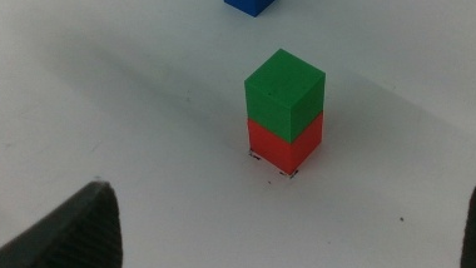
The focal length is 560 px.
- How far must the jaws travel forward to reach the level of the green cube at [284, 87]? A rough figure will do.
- I'd say 33 cm.
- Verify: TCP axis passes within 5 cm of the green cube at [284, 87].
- no
